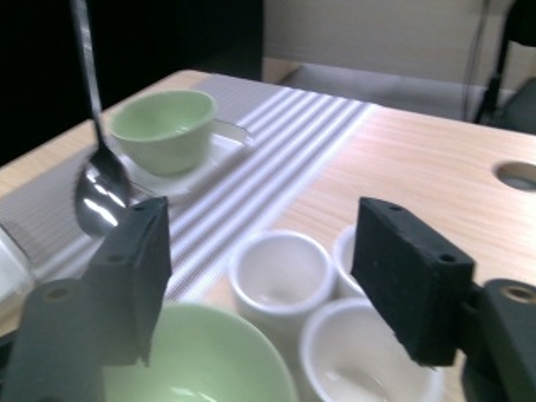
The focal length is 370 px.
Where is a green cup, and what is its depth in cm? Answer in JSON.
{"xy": [161, 124], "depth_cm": 46.2}
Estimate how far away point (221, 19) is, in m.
1.28
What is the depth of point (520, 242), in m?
0.30
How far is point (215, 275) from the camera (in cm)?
30.9
